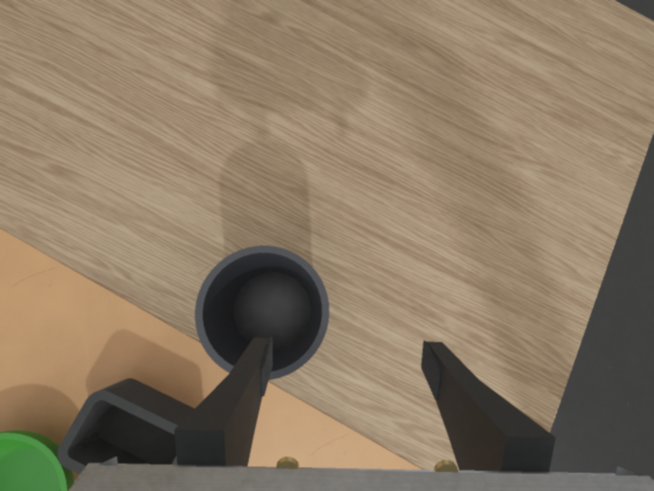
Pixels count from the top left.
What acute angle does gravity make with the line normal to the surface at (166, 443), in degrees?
around 0°
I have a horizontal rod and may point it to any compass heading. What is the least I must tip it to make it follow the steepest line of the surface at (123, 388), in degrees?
around 90°
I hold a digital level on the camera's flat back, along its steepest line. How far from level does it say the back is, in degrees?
around 11°
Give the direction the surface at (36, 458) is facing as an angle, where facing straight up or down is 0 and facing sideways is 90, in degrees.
around 0°
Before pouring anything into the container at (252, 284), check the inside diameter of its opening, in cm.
around 6.9 centimeters
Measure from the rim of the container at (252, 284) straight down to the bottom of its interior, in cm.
around 12.2 centimeters
